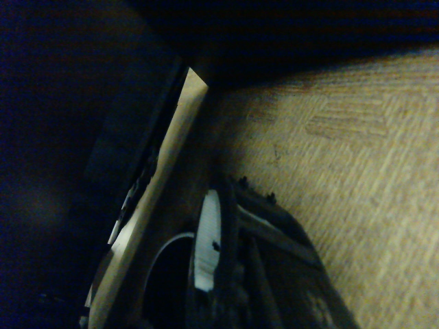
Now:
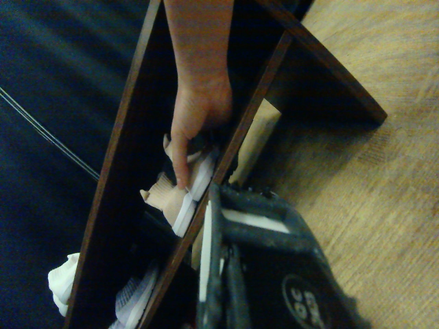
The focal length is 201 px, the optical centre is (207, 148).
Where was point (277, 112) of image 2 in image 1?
[203, 87]
